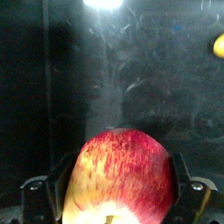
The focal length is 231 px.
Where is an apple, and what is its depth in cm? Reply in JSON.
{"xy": [122, 176], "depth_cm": 11.8}
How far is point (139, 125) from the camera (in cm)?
20.6
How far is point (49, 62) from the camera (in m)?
0.207
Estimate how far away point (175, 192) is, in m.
0.127
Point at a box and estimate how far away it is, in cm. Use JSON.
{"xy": [160, 75], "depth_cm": 19.1}
